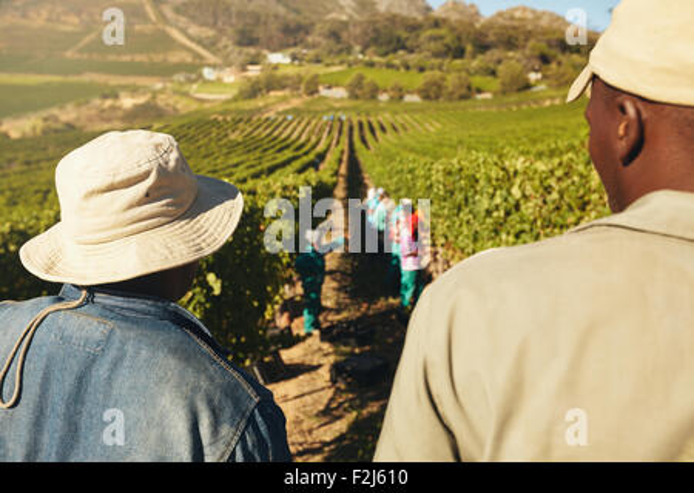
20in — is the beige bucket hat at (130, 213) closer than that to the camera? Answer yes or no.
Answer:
No.
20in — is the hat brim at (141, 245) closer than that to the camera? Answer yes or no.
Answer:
No.
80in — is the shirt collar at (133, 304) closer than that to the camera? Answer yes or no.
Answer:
Yes.
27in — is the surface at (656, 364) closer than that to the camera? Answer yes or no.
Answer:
Yes.
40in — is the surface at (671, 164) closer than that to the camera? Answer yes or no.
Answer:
Yes.
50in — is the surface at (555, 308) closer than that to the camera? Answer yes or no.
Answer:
Yes.
